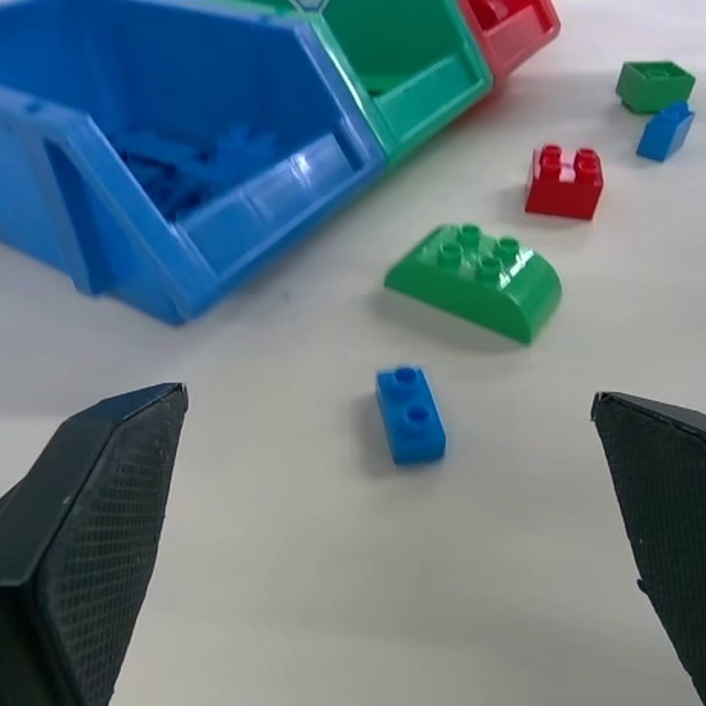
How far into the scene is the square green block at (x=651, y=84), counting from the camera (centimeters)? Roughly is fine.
About 36 cm.
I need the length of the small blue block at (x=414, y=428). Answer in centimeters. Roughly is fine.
About 3 cm.
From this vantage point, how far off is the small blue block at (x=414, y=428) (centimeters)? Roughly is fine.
About 19 cm.
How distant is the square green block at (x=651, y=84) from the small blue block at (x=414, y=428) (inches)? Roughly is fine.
About 12 in.
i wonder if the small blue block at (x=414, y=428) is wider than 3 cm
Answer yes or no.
No.
